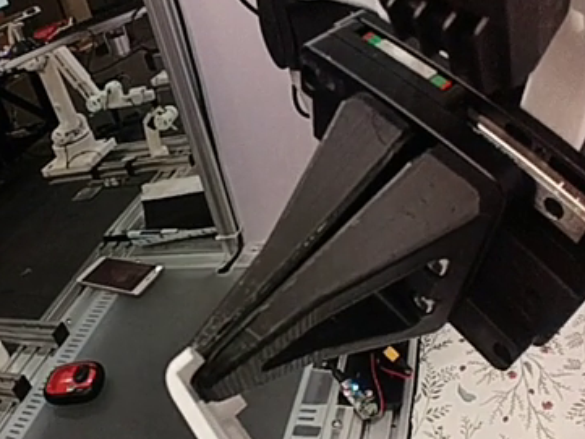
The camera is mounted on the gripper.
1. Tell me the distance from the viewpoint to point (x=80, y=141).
Somewhere near 51.1 in.
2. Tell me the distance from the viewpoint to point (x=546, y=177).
Somewhere near 4.9 in.
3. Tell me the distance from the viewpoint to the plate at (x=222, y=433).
Somewhere near 4.8 in.
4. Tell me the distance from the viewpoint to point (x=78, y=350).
Somewhere near 29.0 in.
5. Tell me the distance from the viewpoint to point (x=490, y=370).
Somewhere near 22.6 in.
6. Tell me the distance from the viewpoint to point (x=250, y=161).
Somewhere near 31.4 in.
